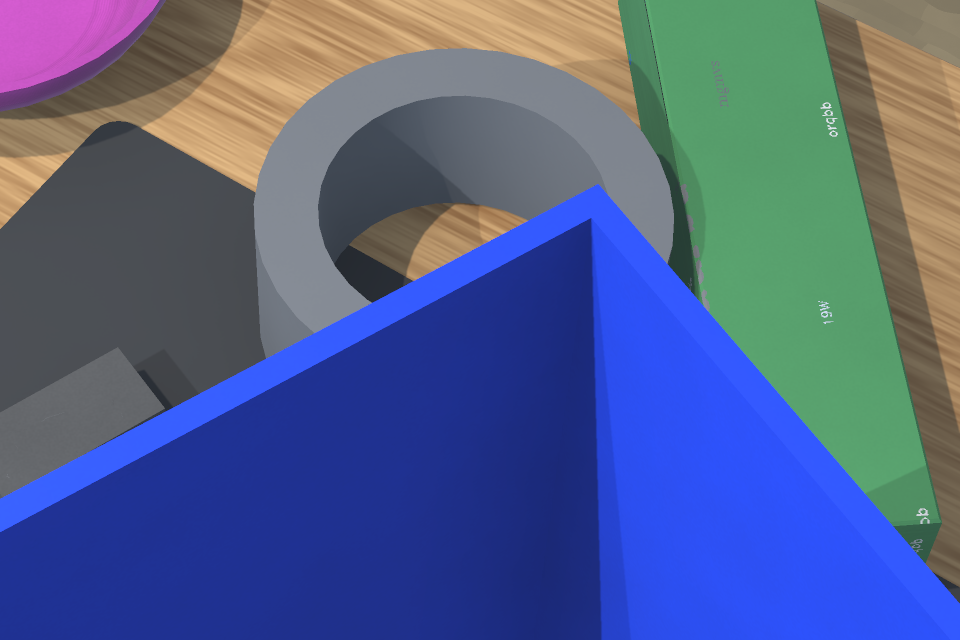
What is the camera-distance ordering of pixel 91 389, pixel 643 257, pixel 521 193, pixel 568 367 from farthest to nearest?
pixel 521 193 → pixel 91 389 → pixel 568 367 → pixel 643 257

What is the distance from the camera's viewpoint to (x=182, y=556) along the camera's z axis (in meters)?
0.432

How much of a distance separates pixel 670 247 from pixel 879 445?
0.243 ft

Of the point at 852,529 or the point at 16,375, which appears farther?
the point at 16,375

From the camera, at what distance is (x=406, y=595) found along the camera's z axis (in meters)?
0.502

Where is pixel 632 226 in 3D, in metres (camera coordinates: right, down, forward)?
(0.026, -0.016, 0.428)

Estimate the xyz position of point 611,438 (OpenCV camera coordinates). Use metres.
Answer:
(0.025, 0.022, 0.467)

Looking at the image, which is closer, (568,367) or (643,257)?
(643,257)

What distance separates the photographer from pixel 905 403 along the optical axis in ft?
2.054

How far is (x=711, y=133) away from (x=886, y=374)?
0.087 meters

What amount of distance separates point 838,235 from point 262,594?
247 millimetres

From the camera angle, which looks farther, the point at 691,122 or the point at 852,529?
the point at 691,122

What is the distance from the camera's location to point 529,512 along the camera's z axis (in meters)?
0.508

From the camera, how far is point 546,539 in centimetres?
52.4

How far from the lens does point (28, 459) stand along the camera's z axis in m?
0.634

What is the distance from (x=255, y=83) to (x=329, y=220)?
0.075 m

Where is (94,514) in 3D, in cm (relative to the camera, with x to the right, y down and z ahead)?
(-6.3, 3.2, 40.3)

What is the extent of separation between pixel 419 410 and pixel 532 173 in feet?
0.809

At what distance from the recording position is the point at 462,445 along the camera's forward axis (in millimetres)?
465

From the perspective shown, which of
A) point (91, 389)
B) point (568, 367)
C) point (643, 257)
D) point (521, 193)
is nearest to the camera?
point (643, 257)

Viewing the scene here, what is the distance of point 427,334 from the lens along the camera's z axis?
1.393 feet

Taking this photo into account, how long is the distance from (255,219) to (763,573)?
0.785 feet

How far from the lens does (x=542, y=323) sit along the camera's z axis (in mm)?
448
